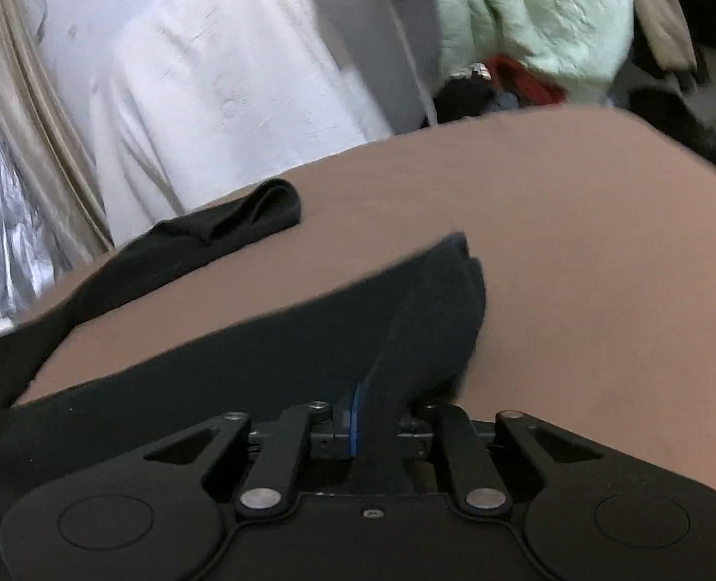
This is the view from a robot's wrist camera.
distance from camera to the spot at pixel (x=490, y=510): 51 mm.
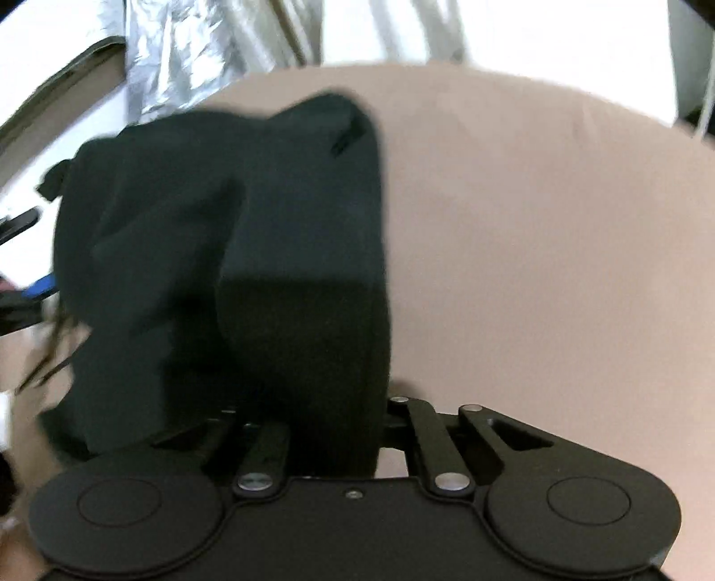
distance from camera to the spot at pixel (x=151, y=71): 617 mm.
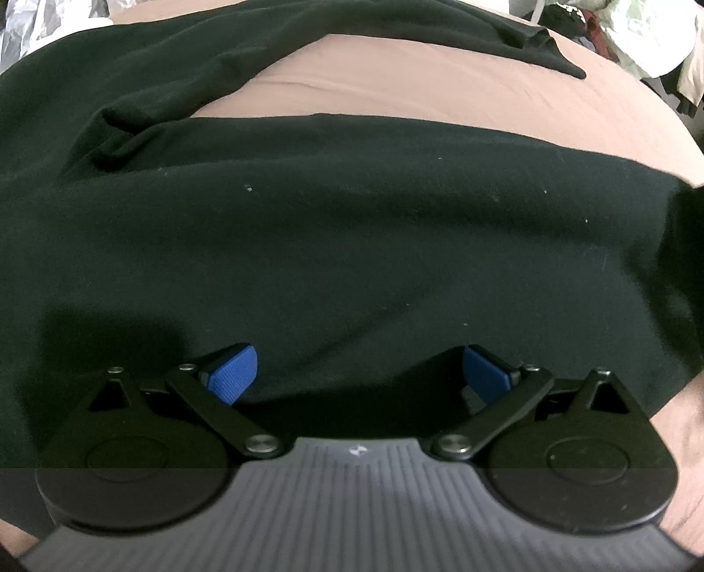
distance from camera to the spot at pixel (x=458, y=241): 160 mm.
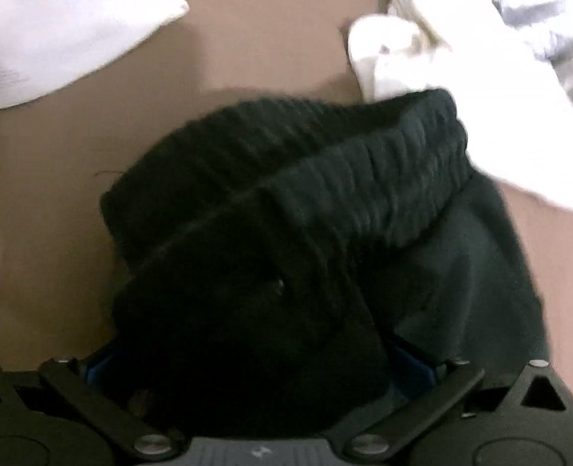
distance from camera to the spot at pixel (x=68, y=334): 135 mm.
